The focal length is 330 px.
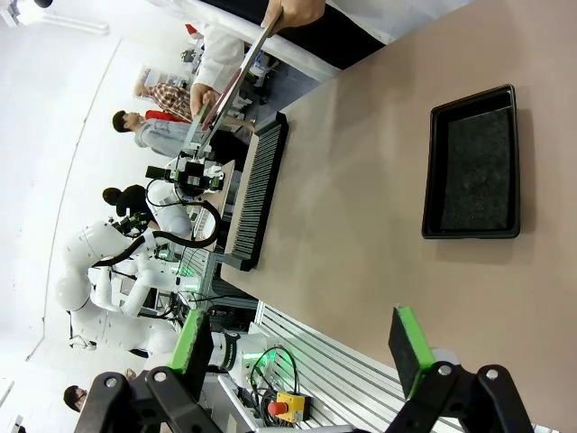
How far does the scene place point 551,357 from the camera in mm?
227

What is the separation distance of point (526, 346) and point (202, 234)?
210.1 centimetres

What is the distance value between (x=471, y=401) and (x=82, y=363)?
488.7cm

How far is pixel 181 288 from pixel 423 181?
1.889 metres

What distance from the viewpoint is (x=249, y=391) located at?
3.401 ft

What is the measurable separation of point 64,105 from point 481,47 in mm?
5368

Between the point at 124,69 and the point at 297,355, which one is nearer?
the point at 297,355

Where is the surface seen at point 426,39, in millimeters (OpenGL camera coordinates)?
(252, 339, -494)

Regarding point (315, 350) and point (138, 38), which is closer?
point (315, 350)

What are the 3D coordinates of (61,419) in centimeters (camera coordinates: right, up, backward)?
(-257.1, -221.0, -248.3)

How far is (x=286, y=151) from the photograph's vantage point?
92.7 cm

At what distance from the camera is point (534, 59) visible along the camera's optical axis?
0.298m

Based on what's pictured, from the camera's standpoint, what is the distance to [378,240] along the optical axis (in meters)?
0.512

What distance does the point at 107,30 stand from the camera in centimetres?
403.0

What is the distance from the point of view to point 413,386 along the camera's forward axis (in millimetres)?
95

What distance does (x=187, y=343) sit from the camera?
11.3 centimetres

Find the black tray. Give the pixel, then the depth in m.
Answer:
(473, 162), 0.364 m

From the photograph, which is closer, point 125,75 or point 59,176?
point 59,176
